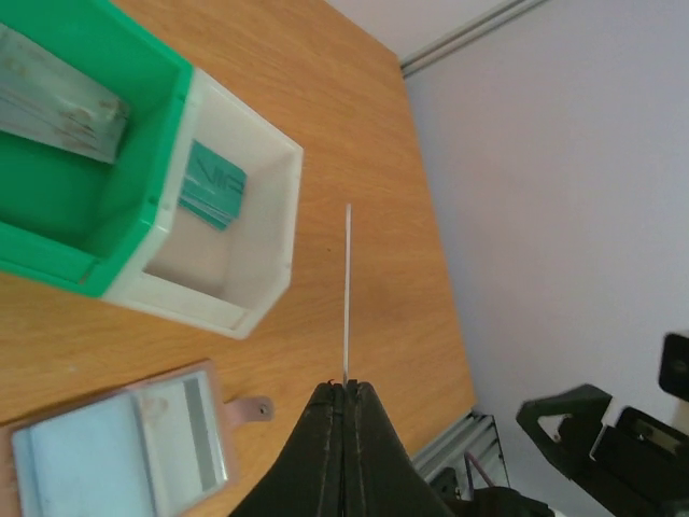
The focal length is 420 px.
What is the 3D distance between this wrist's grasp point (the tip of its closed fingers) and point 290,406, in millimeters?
347

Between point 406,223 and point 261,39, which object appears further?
point 406,223

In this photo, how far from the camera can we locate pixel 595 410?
0.945 ft

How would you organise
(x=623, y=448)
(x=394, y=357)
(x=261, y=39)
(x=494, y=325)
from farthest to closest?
(x=494, y=325), (x=394, y=357), (x=261, y=39), (x=623, y=448)

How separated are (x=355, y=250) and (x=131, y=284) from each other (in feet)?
1.100

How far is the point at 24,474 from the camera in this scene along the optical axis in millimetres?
241

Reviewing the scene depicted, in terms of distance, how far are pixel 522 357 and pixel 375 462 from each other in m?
0.785

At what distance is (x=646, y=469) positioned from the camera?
26.9 centimetres

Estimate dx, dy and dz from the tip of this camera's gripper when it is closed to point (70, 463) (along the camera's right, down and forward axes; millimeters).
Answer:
(-167, 94, 161)

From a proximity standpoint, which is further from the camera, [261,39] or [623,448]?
[261,39]

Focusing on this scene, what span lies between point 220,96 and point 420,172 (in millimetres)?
537

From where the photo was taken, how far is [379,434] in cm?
6.9

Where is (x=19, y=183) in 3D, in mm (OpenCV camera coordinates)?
(-213, -48, 277)

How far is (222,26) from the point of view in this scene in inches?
18.53

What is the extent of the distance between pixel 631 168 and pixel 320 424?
0.768 m

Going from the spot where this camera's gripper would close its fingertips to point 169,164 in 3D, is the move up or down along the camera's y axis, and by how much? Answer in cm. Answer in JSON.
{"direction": "up", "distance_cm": 9.5}

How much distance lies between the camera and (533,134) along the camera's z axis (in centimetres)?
74.8

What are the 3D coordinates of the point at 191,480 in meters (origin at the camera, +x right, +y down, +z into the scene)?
(-0.113, 0.170, 0.316)

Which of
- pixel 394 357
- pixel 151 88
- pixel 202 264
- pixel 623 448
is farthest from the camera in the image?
pixel 394 357

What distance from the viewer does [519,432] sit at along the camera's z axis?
76.6 centimetres

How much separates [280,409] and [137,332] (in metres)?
0.160

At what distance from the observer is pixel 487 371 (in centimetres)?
79.6

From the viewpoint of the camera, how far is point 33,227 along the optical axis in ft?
0.907

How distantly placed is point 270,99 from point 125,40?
0.752 feet

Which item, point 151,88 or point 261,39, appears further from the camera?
point 261,39

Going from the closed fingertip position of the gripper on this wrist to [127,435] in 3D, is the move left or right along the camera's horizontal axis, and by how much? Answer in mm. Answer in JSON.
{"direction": "left", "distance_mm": 147}

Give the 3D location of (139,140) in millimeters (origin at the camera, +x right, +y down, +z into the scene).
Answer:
(-149, -85, 310)
